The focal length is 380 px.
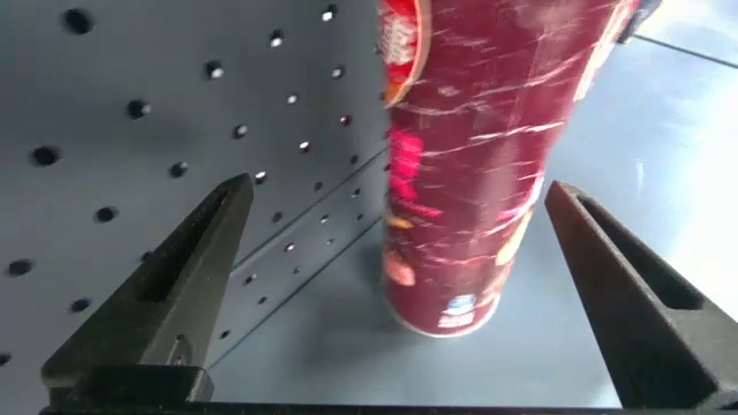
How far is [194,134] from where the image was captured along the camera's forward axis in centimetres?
12.1

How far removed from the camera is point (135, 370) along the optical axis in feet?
0.213

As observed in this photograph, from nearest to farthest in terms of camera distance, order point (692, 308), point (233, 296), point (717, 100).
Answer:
point (692, 308) → point (233, 296) → point (717, 100)

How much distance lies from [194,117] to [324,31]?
0.056 metres

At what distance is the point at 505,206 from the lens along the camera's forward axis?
0.123m

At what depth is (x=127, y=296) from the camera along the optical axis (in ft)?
0.258

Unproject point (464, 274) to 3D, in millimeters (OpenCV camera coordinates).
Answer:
(38, 25, 149)

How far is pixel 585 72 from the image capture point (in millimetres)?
91

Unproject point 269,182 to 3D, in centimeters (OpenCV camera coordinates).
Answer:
(-4.1, -1.2, 15.8)

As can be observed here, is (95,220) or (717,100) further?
(717,100)

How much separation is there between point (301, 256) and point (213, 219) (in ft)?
0.343

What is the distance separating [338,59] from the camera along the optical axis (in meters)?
0.149

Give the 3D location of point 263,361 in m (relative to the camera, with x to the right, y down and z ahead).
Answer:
(-0.054, 0.077, 0.194)

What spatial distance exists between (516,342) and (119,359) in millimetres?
183

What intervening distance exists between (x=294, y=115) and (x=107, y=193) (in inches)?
2.73

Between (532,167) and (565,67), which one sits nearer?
(565,67)

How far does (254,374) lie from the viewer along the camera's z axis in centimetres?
19.0

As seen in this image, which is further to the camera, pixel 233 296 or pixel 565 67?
pixel 233 296

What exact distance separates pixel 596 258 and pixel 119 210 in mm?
139

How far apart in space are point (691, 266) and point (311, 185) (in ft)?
0.754

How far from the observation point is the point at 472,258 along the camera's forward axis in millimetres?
142

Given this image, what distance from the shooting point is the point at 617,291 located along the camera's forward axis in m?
0.089

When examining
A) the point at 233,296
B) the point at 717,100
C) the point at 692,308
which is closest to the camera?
the point at 692,308
